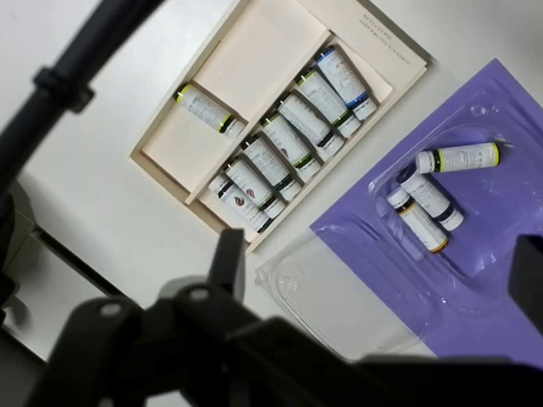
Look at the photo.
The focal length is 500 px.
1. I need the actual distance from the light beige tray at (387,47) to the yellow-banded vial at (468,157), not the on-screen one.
~13.3 centimetres.
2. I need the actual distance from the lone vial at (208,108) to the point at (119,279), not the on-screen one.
~26.7 centimetres.
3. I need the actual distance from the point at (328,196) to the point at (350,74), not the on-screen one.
~13.6 centimetres.
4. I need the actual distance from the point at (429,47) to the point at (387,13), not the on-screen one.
~5.4 centimetres.
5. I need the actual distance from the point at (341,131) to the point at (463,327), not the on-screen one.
~26.8 centimetres.
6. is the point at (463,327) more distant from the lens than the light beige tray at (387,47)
Yes.
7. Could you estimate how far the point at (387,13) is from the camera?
~48.2 centimetres.
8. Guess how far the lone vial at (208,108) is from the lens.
~52.9 centimetres.
